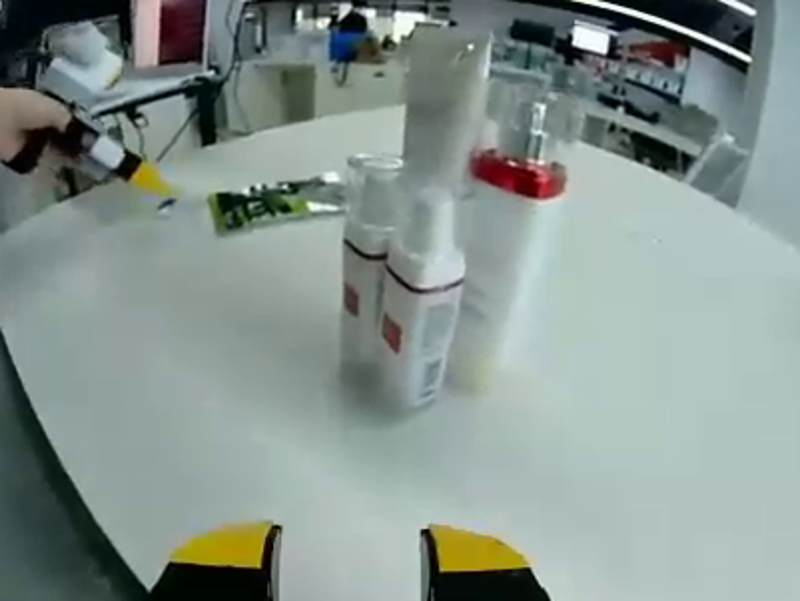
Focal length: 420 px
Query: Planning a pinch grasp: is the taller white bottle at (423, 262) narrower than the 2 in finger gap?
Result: yes
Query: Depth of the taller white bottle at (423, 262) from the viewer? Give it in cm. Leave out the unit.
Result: 16.3
